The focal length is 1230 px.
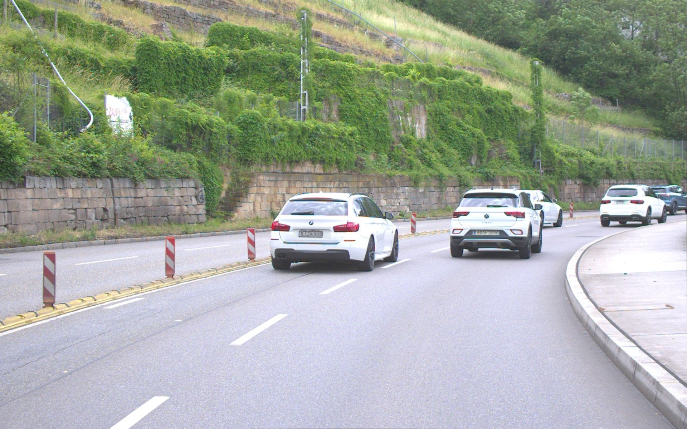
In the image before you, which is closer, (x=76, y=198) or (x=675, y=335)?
(x=675, y=335)

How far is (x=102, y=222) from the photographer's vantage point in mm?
33411

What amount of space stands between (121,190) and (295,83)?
839 inches

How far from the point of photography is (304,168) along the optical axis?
48.7 metres

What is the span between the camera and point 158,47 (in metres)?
44.4

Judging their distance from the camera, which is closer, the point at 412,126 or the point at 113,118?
the point at 113,118

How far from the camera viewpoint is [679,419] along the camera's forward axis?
26.6 feet

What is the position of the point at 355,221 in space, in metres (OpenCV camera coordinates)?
(0.26, 0.20, 21.58)

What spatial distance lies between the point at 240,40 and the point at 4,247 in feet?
98.0

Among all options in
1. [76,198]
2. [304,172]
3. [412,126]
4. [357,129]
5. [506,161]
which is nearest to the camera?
[76,198]

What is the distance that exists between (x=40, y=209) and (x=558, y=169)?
48.5 metres

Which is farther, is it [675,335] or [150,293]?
[150,293]

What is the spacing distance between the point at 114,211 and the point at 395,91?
2857 centimetres

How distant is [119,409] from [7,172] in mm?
21500

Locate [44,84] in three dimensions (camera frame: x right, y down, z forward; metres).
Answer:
(-7.97, -3.35, 32.96)

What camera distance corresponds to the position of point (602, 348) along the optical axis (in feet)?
40.4

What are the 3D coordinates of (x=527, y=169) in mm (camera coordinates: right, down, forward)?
(10726, -2318, 70512)

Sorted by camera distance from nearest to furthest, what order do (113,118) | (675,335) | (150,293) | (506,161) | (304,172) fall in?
(675,335) → (150,293) → (113,118) → (304,172) → (506,161)

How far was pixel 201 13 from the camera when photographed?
5920 centimetres

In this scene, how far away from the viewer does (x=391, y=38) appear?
3063 inches

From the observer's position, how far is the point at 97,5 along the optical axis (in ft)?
157

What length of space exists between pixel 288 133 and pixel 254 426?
39094 millimetres

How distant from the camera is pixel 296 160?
47924 millimetres
